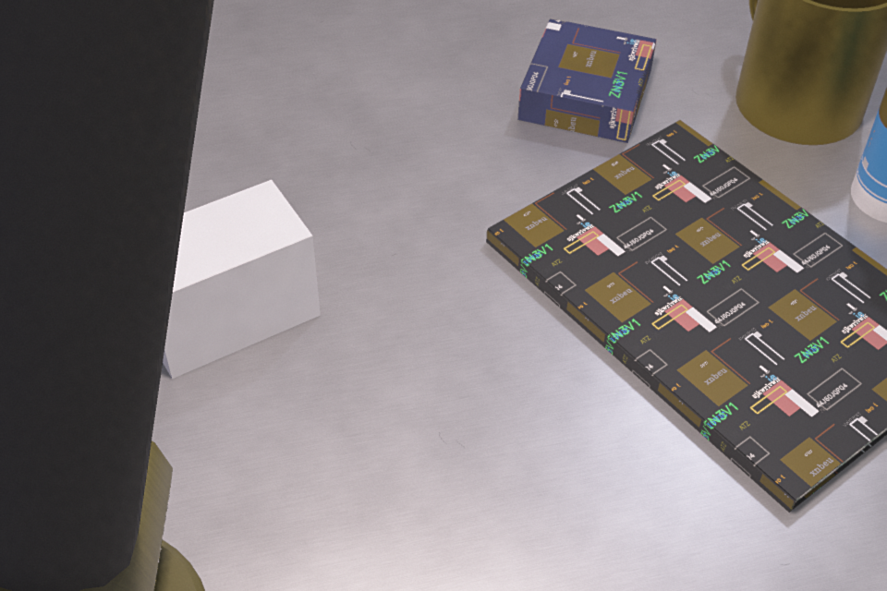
- farthest of the box @ (587, 79) and the spot at pixel (855, 394): box @ (587, 79)
- farthest of the spot at pixel (42, 37) and the book @ (719, 304): book @ (719, 304)
- farthest of the spot at pixel (494, 85) and the block @ (238, 277): spot at pixel (494, 85)
- farthest of the spot at pixel (228, 274) and the spot at pixel (103, 328): spot at pixel (228, 274)
- farthest of the spot at pixel (293, 173) and the spot at pixel (137, 383): spot at pixel (293, 173)
- Euclidean the box @ (587, 79)–the block @ (238, 277) (centimetres): 29.3
